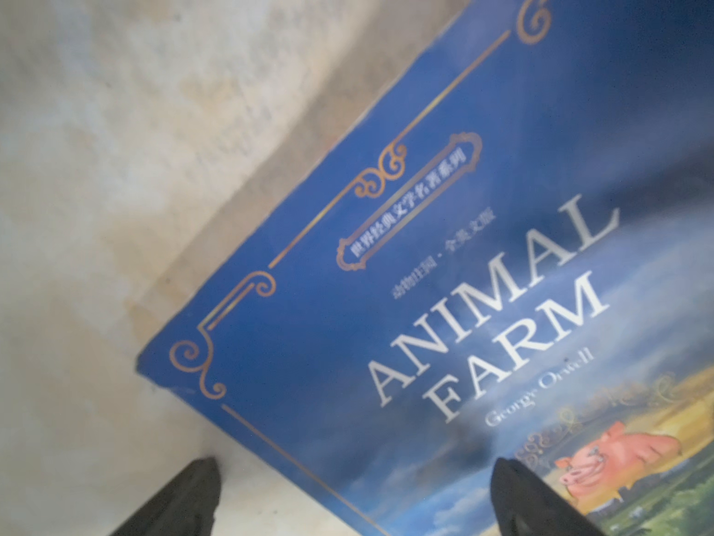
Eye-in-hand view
wrist cam says up or down from the gripper's centerline for the blue cover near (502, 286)? Use a full sentence. Answer: Going by the hand-eye camera, the hand must shift toward the blue cover up.
How much more must the gripper move forward for its fingers to be level with the blue cover in centimetres? Use a full sentence. Answer: Depth-wise, along the approach, the blue cover lies in front of the fingers by 1.2 cm.
left or right of the jaws: the blue cover
Use a full sentence. Answer: With the gripper as reference, the blue cover sits to the right.
